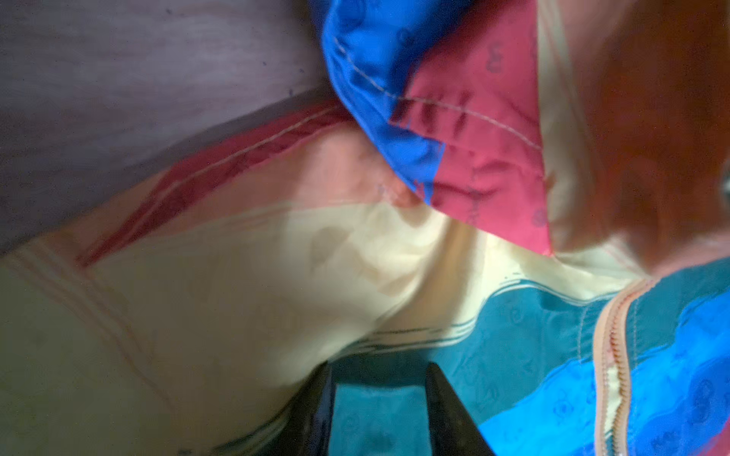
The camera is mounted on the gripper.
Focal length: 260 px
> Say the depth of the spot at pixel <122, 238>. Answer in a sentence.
From where the picture was taken, the spot at pixel <122, 238> is about 0.076 m away.
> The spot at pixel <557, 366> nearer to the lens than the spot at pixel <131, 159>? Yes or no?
no
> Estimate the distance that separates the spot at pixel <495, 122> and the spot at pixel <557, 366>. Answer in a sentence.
As the crow flies, the spot at pixel <495, 122> to the spot at pixel <557, 366> is 0.127 m.
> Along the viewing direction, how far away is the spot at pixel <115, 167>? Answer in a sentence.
Relative to the camera, the spot at pixel <115, 167> sits at a depth of 0.073 m.
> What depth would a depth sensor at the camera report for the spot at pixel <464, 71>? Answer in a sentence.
From where the picture was taken, the spot at pixel <464, 71> is about 0.068 m away.
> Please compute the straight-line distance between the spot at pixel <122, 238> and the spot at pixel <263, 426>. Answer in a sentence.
As the crow flies, the spot at pixel <122, 238> to the spot at pixel <263, 426> is 0.071 m.
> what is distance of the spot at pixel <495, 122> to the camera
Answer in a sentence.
The z-distance from the camera to the spot at pixel <495, 122> is 0.070 m.
